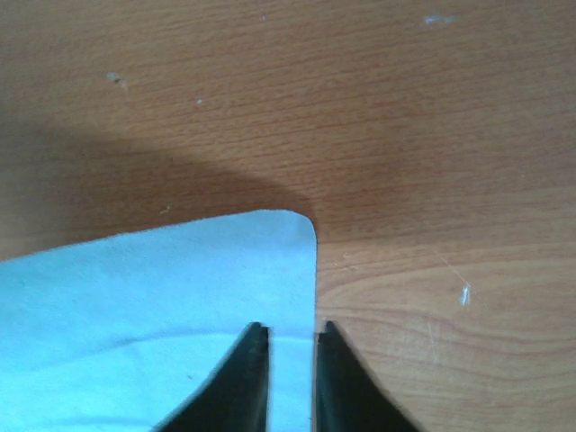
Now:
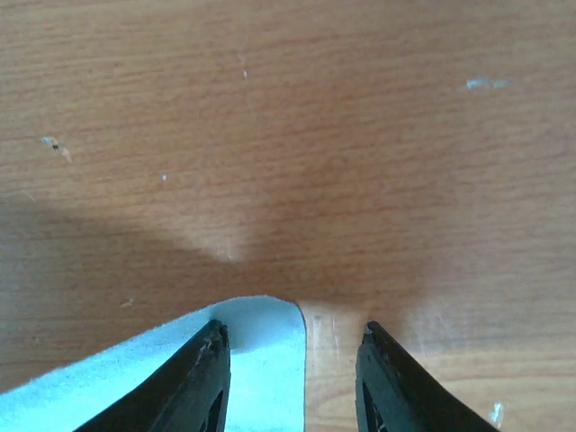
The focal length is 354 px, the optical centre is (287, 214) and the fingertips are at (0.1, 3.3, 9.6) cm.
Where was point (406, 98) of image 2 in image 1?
[381, 33]
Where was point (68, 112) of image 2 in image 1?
[129, 52]
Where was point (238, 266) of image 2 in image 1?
[254, 173]
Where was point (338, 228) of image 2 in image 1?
[333, 137]
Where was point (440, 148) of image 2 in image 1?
[408, 70]
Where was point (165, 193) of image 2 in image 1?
[199, 115]
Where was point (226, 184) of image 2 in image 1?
[246, 105]
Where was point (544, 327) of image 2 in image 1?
[498, 217]
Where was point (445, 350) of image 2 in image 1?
[420, 240]
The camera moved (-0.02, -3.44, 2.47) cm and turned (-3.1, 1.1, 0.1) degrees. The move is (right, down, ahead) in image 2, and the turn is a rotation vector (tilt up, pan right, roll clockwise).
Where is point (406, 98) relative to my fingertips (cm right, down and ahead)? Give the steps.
Match in image 1: (381, 33)
Lens distortion: small
With the camera's turn undone = (381, 33) rotated by (3.1, -1.1, -0.1) degrees = (376, 9)
Disparity in y = 9 - 98 = -89 px
Pixels from centre = 9 - 214 = -205 px
Depth = (focal length × move down - pixels from centre × move ahead) / disparity = (354 × (-3.44) - (-205) × 2.47) / (-89) = (-1217.76 - (-506.35)) / (-89) = -711.41 / (-89) = 8.0 cm
Right of the camera = (x - centre x) × depth / focal length = (406 - 287) × 8.0 / 354 = 2.7 cm
Down from the camera = (y - centre y) × depth / focal length = (98 - 214) × 8.0 / 354 = -2.6 cm
Offset = (right, down, depth) - fingertips = (2.7, -2.6, 8.0) - (0.1, 3.3, 9.6) = (2.6, -5.9, -1.6) cm
Between the fingers? no
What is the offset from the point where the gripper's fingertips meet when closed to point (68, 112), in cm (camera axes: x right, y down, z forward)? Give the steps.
Match in image 1: (129, 52)
Lens distortion: small
With the camera's turn undone = (129, 52) rotated by (3.1, -1.1, -0.1) degrees = (116, 27)
Disparity in y = 27 - 112 = -85 px
Pixels from centre = 27 - 214 = -187 px
Depth = (focal length × move down - pixels from centre × move ahead) / disparity = (354 × (-3.44) - (-187) × 2.47) / (-85) = (-1217.76 - (-461.89)) / (-85) = -755.87 / (-85) = 8.9 cm
Right of the camera = (x - centre x) × depth / focal length = (68 - 287) × 8.9 / 354 = -5.5 cm
Down from the camera = (y - centre y) × depth / focal length = (112 - 214) × 8.9 / 354 = -2.6 cm
Offset = (right, down, depth) - fingertips = (-5.5, -2.6, 8.9) - (0.1, 3.3, 9.6) = (-5.6, -5.9, -0.7) cm
Between the fingers? no
